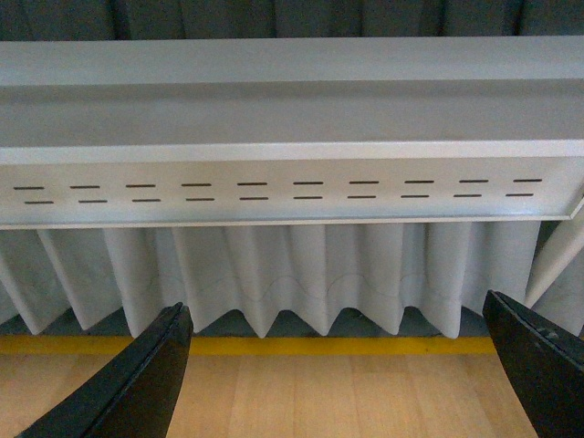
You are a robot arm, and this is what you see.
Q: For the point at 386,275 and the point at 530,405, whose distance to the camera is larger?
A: the point at 386,275
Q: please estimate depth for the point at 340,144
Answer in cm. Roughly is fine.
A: 46 cm
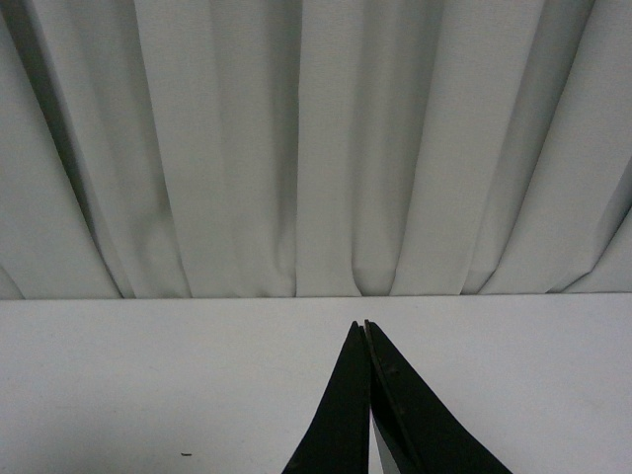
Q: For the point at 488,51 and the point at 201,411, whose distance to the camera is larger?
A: the point at 201,411
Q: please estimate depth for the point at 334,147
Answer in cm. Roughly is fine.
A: 40 cm
